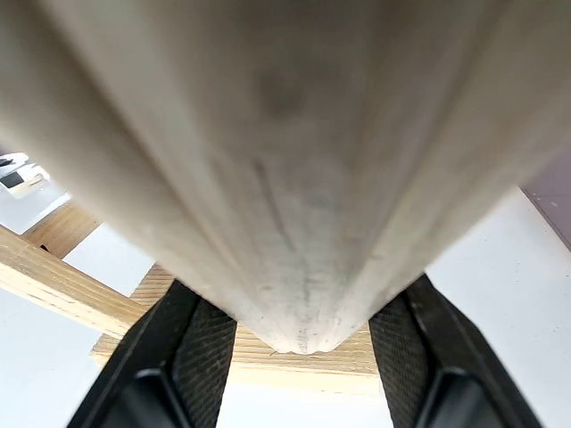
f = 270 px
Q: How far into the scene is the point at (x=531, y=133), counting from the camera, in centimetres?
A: 3.9 centimetres
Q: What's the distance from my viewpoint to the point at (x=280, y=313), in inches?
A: 2.8 inches
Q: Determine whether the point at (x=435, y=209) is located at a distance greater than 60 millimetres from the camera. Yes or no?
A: No
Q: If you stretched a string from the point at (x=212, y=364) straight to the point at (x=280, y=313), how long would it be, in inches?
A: 0.8 inches
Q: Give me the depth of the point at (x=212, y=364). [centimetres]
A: 6.9 centimetres
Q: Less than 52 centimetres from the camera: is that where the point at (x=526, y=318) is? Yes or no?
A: Yes
